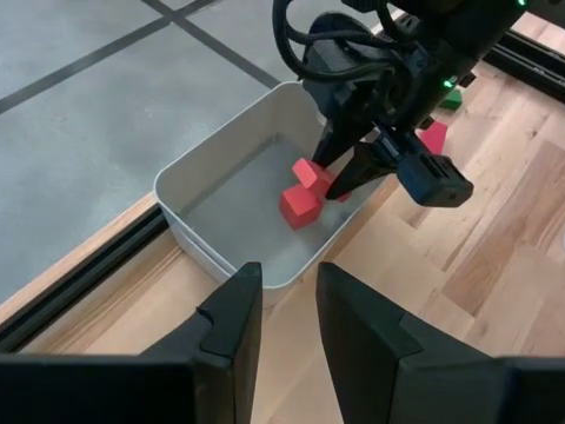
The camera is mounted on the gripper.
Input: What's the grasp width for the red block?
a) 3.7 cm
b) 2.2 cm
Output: a) 3.7 cm
